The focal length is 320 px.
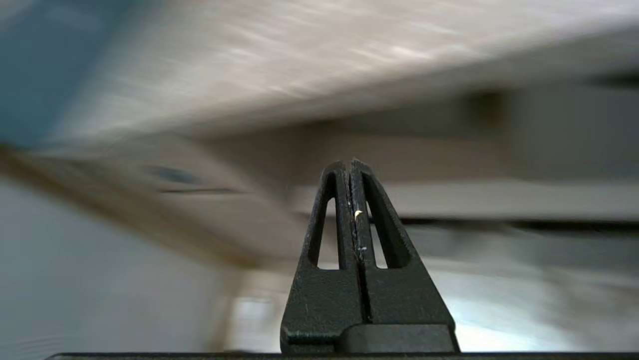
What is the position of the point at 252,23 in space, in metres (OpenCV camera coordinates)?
(-0.119, -0.267, 0.563)

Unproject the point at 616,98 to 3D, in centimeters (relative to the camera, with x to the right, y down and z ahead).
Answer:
(31.5, -8.5, 34.3)

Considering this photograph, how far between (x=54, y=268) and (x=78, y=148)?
32.9 cm

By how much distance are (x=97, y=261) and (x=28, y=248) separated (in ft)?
0.470

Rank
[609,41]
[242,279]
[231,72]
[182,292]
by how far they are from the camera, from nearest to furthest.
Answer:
[609,41], [231,72], [182,292], [242,279]

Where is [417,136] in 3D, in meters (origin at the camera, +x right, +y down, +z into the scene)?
(0.229, -0.098, 0.771)

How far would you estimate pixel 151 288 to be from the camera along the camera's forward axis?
92.4 centimetres

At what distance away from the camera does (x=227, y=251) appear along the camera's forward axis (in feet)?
3.716

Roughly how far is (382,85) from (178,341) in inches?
40.54

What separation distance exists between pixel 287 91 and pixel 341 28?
10.3cm

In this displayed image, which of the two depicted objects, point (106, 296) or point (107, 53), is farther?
point (106, 296)

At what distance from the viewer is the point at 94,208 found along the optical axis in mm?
799

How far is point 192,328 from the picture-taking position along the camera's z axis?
3.387 ft

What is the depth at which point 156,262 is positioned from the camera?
93.7cm

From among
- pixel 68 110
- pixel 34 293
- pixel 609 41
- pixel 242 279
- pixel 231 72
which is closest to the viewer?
pixel 609 41

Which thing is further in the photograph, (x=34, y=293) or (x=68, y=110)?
(x=34, y=293)

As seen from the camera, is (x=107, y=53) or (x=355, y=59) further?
(x=107, y=53)

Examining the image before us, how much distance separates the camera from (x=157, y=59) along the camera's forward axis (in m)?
0.749

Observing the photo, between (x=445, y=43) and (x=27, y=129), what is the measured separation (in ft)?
2.234

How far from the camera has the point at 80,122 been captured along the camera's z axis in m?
0.618

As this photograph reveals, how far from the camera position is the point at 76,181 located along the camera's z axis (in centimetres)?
75.5

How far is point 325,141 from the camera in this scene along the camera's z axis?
31.85 inches

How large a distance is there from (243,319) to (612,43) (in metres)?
1.260
